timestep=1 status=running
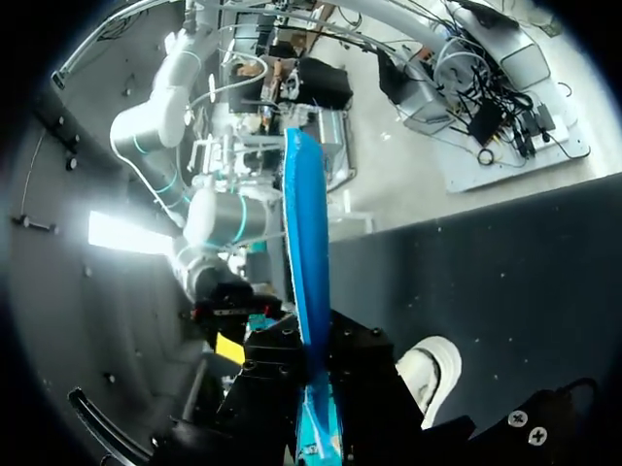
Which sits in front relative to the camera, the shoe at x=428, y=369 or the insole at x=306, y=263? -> the insole
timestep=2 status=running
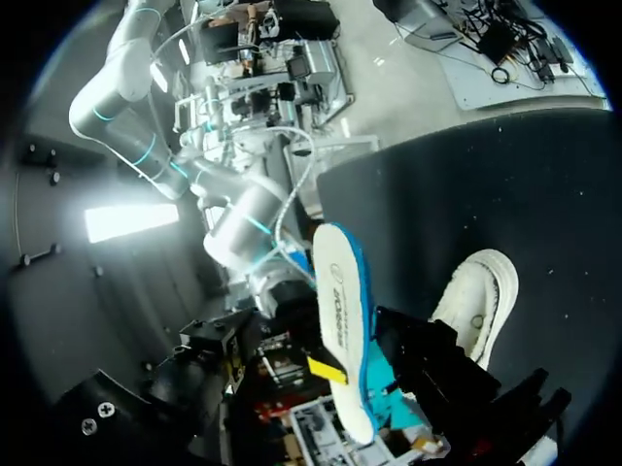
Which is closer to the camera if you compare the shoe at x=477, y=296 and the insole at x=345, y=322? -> the insole
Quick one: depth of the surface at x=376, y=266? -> 43.9 cm
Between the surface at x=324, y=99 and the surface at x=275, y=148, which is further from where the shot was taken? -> the surface at x=324, y=99
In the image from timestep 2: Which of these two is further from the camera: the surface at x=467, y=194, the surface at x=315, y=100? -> the surface at x=315, y=100
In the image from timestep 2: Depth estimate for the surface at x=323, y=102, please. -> 176.6 cm
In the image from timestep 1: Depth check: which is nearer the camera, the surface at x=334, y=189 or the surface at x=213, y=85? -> the surface at x=334, y=189
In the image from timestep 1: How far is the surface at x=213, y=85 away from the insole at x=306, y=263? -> 612.3 cm
